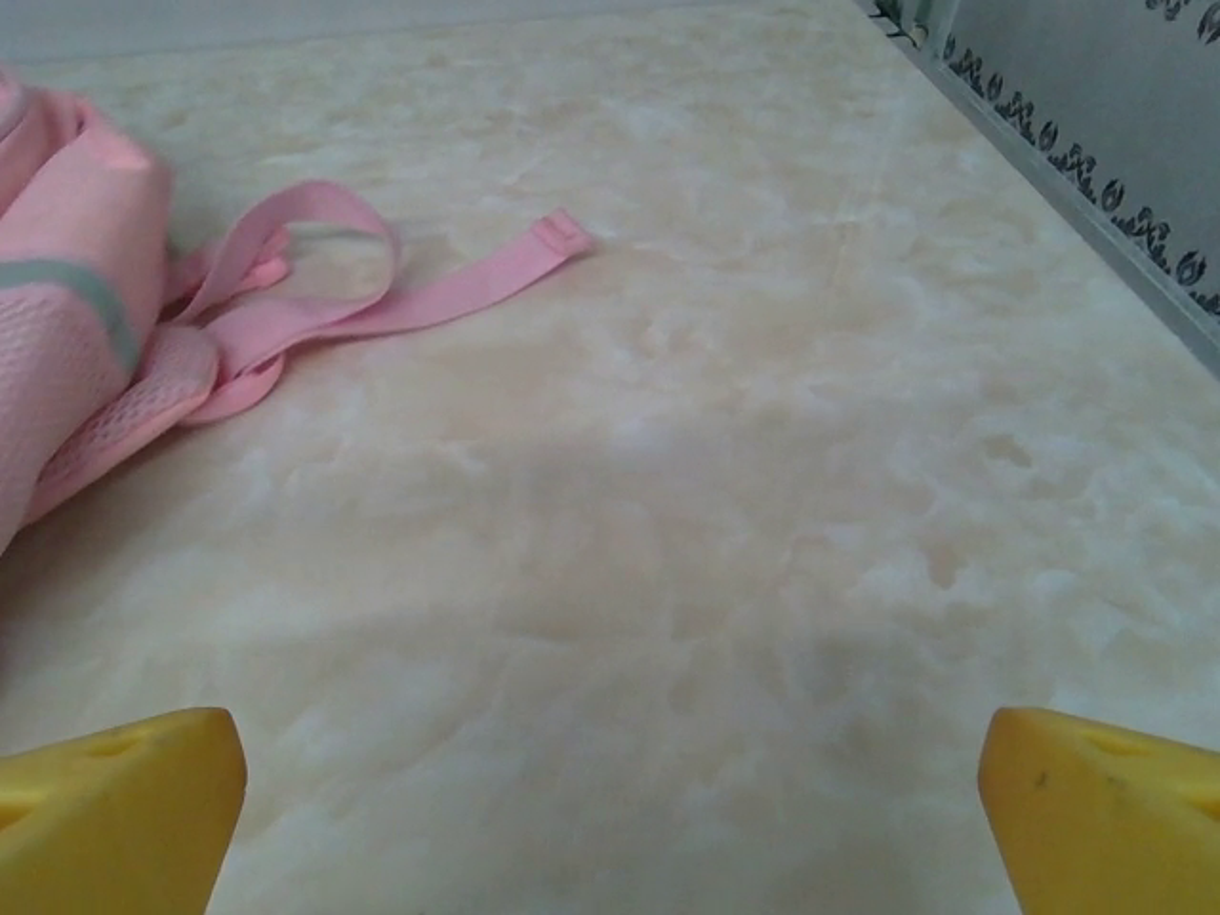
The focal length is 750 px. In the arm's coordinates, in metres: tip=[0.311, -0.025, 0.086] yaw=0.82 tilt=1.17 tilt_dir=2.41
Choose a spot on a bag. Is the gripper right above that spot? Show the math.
Bag: pixel (67, 286)
Spot straight below the gripper: (627, 887)
Gap right in the picture ≈ -0.135 m
Gap up in the picture ≈ 0.119 m
Picture right, in the arm's axes = (cos(yaw), sin(yaw)) = (cos(0.82), sin(0.82)) = (0.682, 0.731)
Picture up, in the arm's axes = (-sin(yaw), cos(yaw)) = (-0.731, 0.682)
Move = gap right · picture right + gap up · picture up = -0.135 · (0.682, 0.731) + 0.119 · (-0.731, 0.682) = (-0.179, -0.018) m
Goal = tip + move = (0.311, -0.025) + (-0.179, -0.018) = (0.132, -0.043) m
Distance to move = √((-0.179)² + (-0.018)²) = 0.180 m
Lined up (within 0.02 m)? 0.180 ≥ 0.02, so no
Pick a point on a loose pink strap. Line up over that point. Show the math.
Loose pink strap: pixel (410, 296)
Spot straight below the gripper: (627, 887)
Gap right in the picture ≈ -0.072 m
Gap up in the picture ≈ 0.184 m
Picture right, in the arm's axes = (cos(yaw), sin(yaw)) = (cos(0.82), sin(0.82)) = (0.682, 0.731)
Picture up, in the arm's axes = (-sin(yaw), cos(yaw)) = (-0.731, 0.682)
Move = gap right · picture right + gap up · picture up = -0.072 · (0.682, 0.731) + 0.184 · (-0.731, 0.682) = (-0.184, 0.073) m
Goal = tip + move = (0.311, -0.025) + (-0.184, 0.073) = (0.127, 0.048) m
Distance to move = √((-0.184)² + 0.073²) = 0.198 m
Lined up to begin with (within 0.02 m)? 0.198 ≥ 0.02, so no
